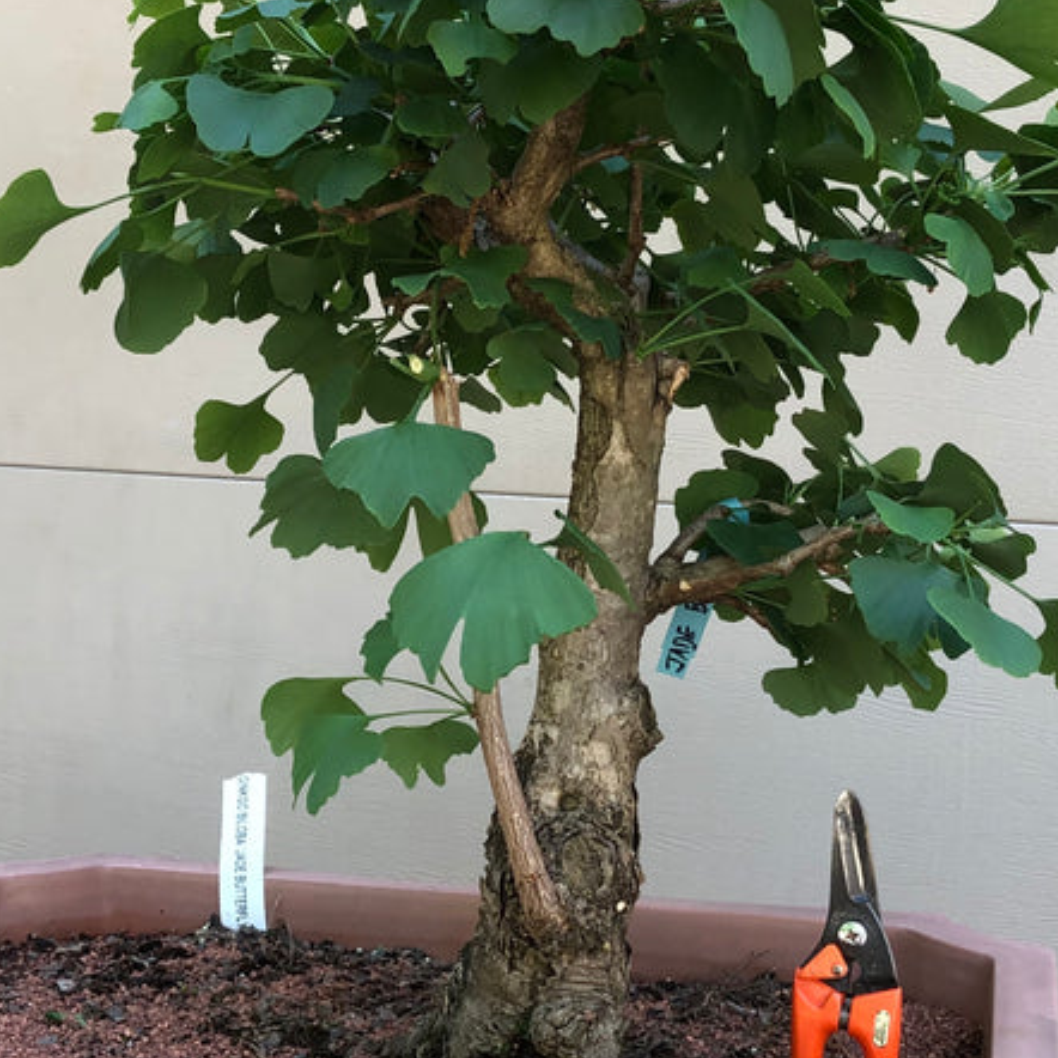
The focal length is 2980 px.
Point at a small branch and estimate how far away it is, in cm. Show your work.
Pixel: (499, 733)
Edge pixels: (441, 374), (537, 929)
Size in the image = sqrt((537 - 441)^2 + (929 - 374)^2) = 563 px
Physical size ≈ 28.2 cm
Depth = focal length * physical size / size in the image = 2980 * 28.2 / 563 = 149.3 cm
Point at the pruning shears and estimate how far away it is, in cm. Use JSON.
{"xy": [846, 992], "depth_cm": 148.3}
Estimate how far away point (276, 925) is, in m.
1.812
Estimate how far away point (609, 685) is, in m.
1.547
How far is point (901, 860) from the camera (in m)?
2.134
